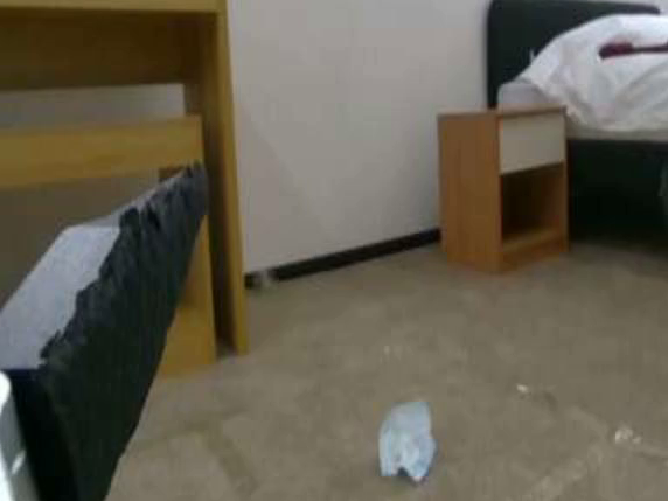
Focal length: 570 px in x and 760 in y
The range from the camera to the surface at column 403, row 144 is 2.39m.
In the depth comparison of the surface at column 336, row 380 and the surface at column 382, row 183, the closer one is the surface at column 336, row 380.
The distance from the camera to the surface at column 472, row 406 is 1.20m.
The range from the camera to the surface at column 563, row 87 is 2.17m.
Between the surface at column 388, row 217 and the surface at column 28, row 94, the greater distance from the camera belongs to the surface at column 388, row 217.
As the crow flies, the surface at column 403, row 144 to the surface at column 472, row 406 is 1.32m.
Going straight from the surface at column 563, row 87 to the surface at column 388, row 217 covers 0.81m.
